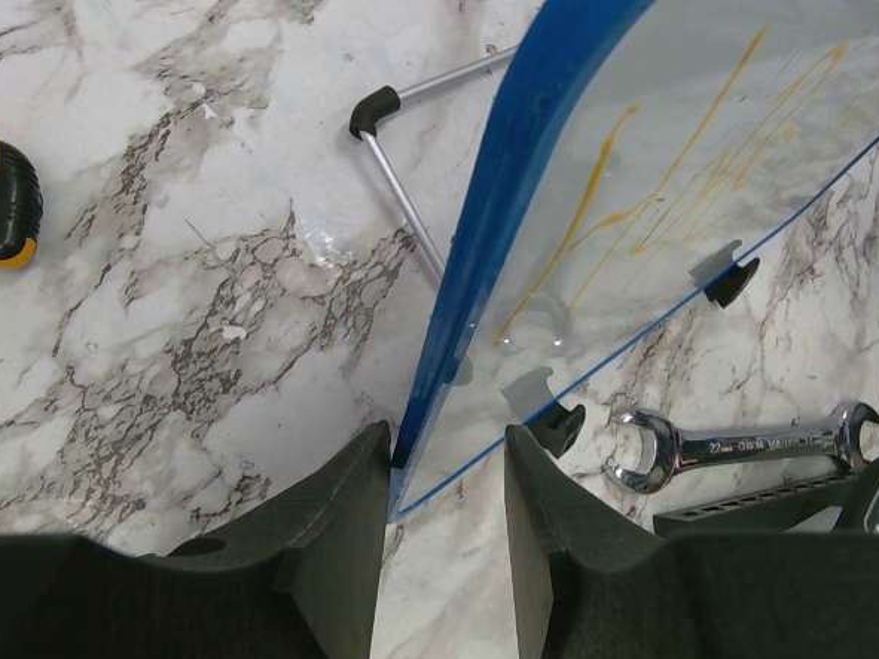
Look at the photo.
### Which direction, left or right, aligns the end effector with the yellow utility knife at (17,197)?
left

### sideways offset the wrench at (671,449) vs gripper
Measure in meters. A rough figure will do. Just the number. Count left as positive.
-0.11

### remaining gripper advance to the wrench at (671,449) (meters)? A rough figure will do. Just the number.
0.07

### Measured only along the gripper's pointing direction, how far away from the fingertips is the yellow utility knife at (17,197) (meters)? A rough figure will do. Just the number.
0.07

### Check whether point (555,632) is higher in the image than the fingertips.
no

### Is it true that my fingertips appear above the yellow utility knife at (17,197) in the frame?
no

